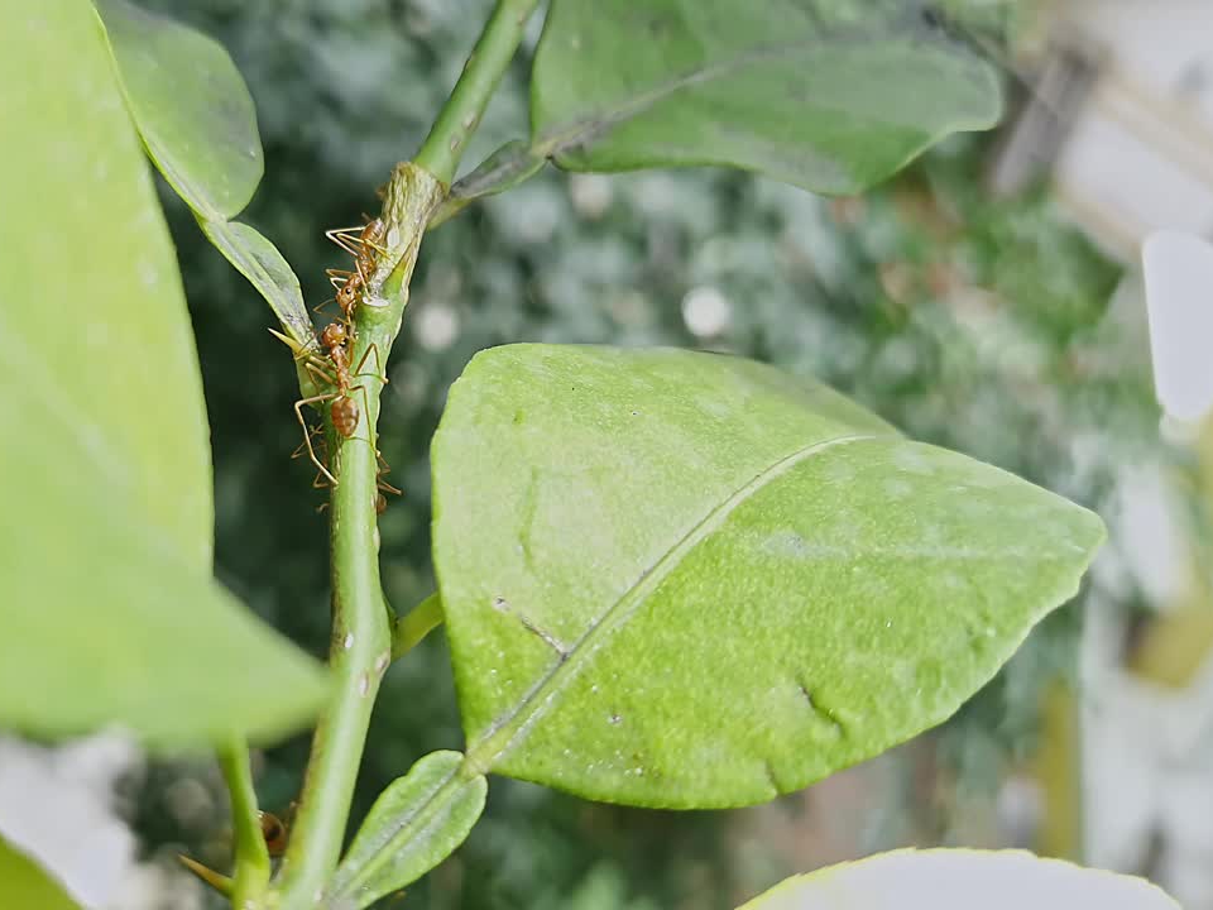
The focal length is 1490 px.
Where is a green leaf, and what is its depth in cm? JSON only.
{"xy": [714, 574], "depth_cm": 12.0}
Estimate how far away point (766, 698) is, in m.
0.116
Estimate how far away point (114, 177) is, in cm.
9.4
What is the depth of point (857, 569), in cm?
11.9
